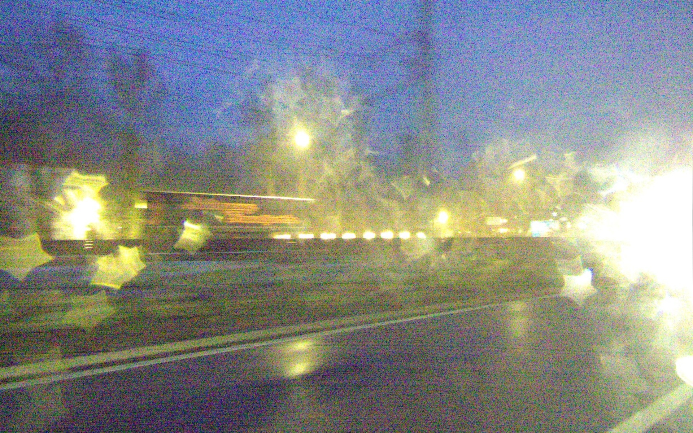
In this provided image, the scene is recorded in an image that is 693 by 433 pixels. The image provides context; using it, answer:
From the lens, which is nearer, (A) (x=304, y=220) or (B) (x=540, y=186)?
(A) (x=304, y=220)

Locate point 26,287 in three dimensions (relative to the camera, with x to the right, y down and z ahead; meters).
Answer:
(-5.15, 1.05, 5.68)

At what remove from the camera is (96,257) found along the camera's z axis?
7.99 metres

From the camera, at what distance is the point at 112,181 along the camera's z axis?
31398mm

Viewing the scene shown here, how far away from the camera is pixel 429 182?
12.3 m

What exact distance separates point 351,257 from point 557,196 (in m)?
34.0

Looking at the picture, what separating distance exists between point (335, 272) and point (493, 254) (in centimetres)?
727

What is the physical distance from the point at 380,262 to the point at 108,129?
32.5 meters

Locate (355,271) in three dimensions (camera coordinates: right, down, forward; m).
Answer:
(0.15, 1.19, 8.36)

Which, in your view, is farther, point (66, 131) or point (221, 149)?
point (221, 149)

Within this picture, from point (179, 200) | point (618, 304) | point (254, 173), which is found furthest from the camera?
point (254, 173)

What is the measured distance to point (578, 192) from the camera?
117ft

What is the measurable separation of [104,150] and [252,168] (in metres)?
15.6

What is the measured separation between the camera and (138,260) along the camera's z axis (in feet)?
27.1

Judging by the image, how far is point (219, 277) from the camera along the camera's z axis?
7.04 meters

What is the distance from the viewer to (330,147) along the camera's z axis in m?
44.1

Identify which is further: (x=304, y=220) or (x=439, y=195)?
(x=304, y=220)

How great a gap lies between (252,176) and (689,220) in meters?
95.6

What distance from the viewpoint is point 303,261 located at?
9.10 m

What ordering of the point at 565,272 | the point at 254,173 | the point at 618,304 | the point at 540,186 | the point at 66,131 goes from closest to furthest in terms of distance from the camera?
the point at 618,304, the point at 565,272, the point at 66,131, the point at 540,186, the point at 254,173

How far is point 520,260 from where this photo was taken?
11055 millimetres

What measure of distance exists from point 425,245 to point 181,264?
7.75m

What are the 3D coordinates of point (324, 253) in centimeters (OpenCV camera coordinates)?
(-74, 99, 1070)
